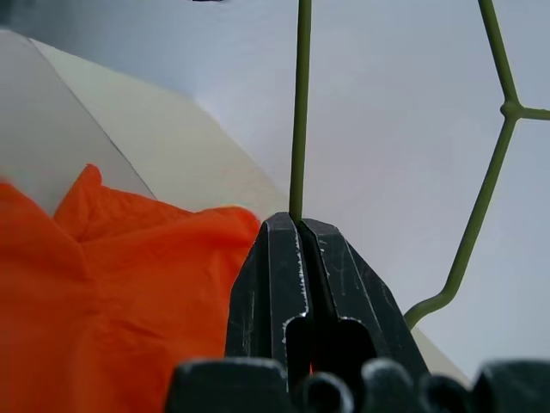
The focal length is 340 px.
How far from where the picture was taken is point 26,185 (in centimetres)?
29.1

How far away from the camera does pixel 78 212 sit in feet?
0.88

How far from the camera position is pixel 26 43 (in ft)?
1.56

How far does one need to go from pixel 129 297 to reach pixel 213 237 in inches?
4.40

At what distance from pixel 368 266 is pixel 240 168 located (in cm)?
60.1

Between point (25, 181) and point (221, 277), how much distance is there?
0.627 ft

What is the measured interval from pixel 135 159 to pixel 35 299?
0.862ft

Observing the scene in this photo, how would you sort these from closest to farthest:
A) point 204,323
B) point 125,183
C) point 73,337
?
point 73,337
point 204,323
point 125,183

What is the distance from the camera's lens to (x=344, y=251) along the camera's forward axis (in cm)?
7.2

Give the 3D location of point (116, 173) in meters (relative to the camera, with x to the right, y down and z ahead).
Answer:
(-0.174, -0.037, 0.382)

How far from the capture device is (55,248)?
21.8 centimetres

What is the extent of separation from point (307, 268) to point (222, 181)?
0.48 meters

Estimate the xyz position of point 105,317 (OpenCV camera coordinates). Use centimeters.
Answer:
(-10.4, 7.0, 21.2)

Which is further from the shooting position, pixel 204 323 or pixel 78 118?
pixel 78 118

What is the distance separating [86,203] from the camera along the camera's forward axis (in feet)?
0.93

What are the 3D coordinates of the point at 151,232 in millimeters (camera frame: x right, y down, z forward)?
(-101, 23, 288)

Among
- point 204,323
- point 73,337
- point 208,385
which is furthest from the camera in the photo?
point 204,323

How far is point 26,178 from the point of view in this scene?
11.71 inches

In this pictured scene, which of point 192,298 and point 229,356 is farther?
point 192,298

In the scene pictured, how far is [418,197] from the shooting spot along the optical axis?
59.2 centimetres

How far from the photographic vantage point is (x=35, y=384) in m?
0.16

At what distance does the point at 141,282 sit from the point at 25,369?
96mm
